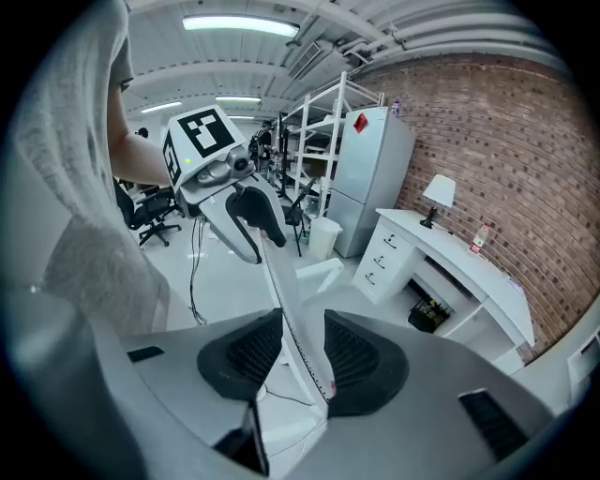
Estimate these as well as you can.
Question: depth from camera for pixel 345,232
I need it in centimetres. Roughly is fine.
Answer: 147

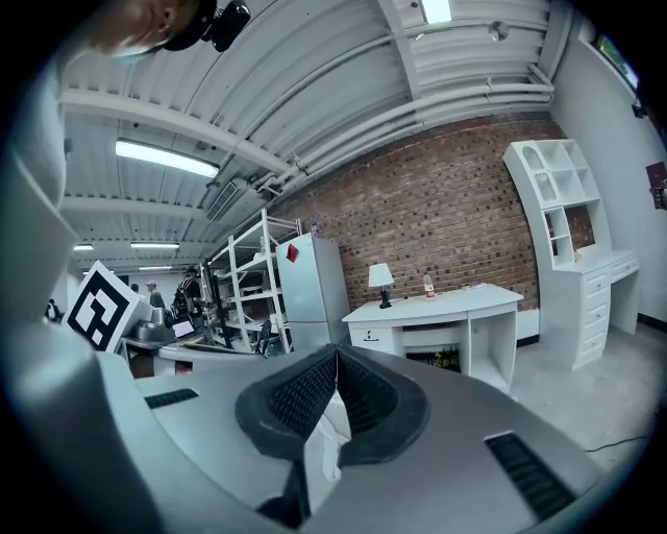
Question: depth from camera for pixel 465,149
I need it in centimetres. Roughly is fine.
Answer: 114

